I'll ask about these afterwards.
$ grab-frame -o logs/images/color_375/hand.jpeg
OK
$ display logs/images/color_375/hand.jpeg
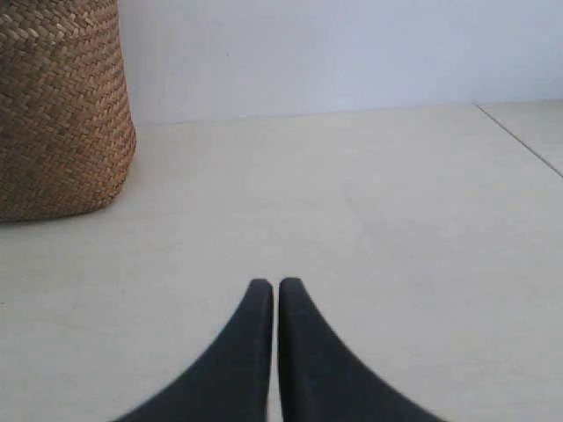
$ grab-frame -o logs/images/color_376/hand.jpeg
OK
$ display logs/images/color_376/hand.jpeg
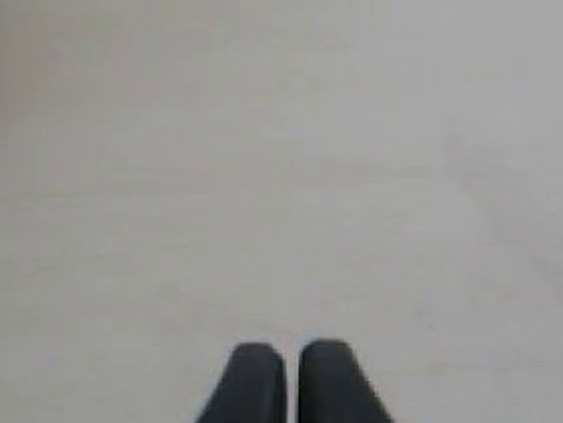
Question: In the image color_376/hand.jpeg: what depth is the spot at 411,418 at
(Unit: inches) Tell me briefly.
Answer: 14.0 in or so.

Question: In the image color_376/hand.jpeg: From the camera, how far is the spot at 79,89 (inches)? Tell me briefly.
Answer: Roughly 22.0 in.

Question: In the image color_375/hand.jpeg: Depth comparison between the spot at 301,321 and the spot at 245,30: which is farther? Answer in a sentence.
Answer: It would be the spot at 245,30.

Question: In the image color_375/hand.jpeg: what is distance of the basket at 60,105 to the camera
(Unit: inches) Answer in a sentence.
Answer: I'd estimate 16.1 in.

